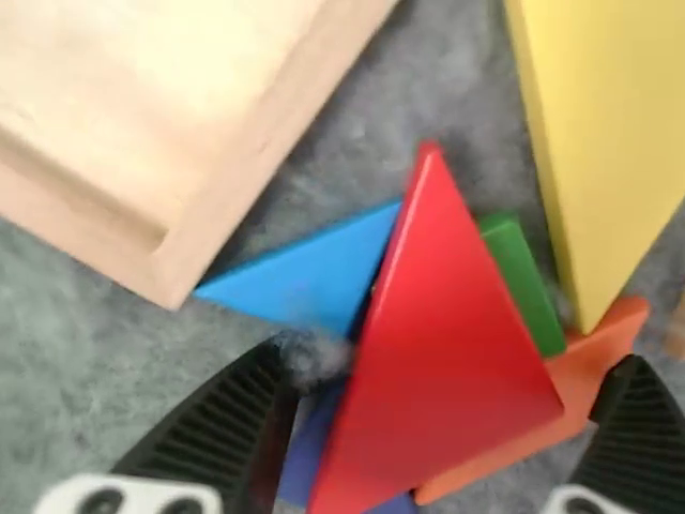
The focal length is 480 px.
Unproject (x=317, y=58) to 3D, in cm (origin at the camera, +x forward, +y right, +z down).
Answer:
(8.7, -0.6, -3.6)

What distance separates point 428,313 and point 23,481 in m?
0.112

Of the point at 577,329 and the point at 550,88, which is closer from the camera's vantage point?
the point at 550,88

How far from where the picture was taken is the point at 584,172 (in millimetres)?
100

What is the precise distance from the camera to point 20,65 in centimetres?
8.9

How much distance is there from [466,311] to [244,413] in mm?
48

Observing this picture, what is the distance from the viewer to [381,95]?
0.325 feet

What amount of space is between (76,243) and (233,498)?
0.057m

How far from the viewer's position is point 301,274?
100 millimetres

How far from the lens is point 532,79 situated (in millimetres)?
95

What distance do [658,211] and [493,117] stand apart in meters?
0.041

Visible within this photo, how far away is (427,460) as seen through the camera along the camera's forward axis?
0.108 meters

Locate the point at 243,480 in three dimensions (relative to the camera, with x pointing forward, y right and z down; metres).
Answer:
(0.080, -0.018, 0.037)

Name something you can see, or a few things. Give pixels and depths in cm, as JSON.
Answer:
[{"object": "red triangle", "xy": [450, 353], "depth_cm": 10.0}, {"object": "blue triangle", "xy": [305, 283], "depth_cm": 10.0}]

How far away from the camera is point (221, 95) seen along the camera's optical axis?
0.094 m

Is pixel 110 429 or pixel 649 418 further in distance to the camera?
pixel 110 429

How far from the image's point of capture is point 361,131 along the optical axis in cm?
10.1
